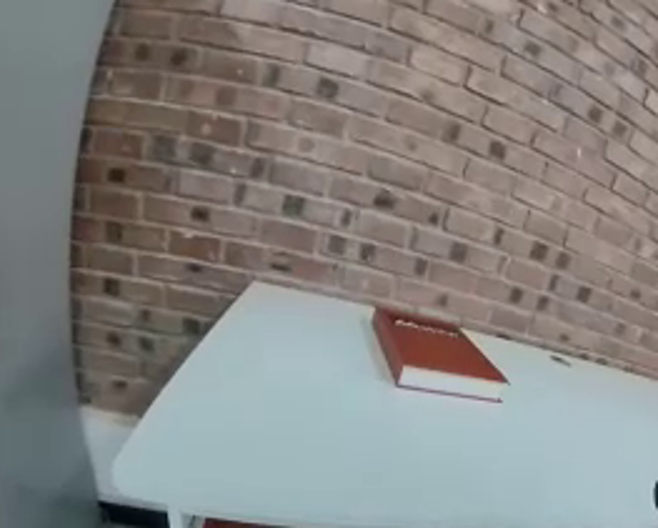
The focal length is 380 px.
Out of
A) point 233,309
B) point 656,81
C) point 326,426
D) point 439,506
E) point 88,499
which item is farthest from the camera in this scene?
point 88,499

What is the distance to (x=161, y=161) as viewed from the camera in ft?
2.616

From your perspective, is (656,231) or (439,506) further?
(656,231)

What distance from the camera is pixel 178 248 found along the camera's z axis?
2.717 feet

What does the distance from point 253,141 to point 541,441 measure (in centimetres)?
74.2

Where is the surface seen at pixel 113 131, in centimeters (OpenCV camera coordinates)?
(-43.7, -28.3, 78.4)

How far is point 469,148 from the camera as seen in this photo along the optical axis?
791 millimetres

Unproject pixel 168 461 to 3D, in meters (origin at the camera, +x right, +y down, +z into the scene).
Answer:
(-0.136, 0.148, 0.277)

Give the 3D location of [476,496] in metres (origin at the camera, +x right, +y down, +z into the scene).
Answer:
(0.130, 0.210, 0.282)

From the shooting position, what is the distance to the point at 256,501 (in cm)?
25.0

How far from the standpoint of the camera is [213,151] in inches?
31.30

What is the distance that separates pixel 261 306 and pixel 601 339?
2.943 feet

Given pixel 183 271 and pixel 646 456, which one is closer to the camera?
pixel 646 456

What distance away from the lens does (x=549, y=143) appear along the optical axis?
78.4 cm

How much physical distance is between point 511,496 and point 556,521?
0.170 feet

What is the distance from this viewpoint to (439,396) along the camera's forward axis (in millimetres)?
473

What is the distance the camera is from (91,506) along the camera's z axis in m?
0.830

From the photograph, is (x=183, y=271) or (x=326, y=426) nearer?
(x=326, y=426)

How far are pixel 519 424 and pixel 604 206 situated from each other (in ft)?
2.206

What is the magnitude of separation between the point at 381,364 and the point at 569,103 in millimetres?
730

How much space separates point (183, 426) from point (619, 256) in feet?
3.391

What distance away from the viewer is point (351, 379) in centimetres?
47.9

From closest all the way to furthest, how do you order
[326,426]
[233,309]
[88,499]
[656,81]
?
[326,426] → [233,309] → [656,81] → [88,499]
